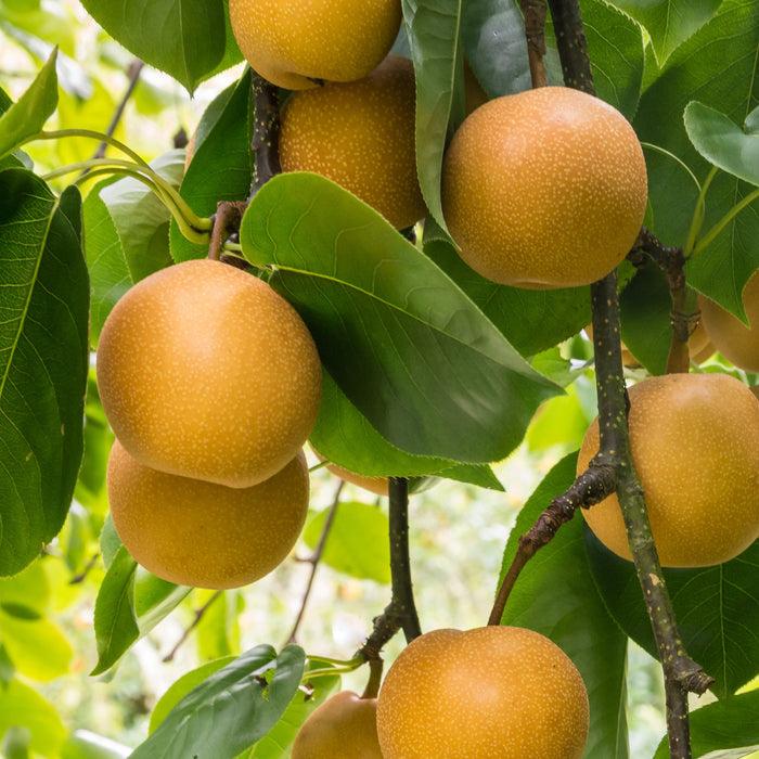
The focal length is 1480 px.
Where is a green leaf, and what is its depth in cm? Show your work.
Location: (391, 323)
Opposite edges: (261, 189), (511, 449)
Size in pixels = √((511 - 261)² + (449 - 189)²) = 361 px
Real size ≈ 12.8 cm
Depth = focal length · real size / size in pixels = 1480 · 12.8 / 361 = 52.5 cm
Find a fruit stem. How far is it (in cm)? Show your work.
Location: (153, 182)
Opposite edges: (55, 169), (209, 223)
Size in pixels = √((209 - 55)² + (223 - 169)²) = 163 px
Real size ≈ 6.4 cm
Depth = focal length · real size / size in pixels = 1480 · 6.4 / 163 = 58.1 cm
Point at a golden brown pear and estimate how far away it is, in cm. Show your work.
Location: (208, 374)
Opposite edges: (124, 296), (295, 454)
Size in pixels = √((295 - 124)² + (454 - 296)²) = 233 px
Real size ≈ 8.1 cm
Depth = focal length · real size / size in pixels = 1480 · 8.1 / 233 = 51.5 cm
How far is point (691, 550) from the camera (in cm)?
58.5
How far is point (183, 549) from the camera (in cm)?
57.0
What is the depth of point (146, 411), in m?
0.51
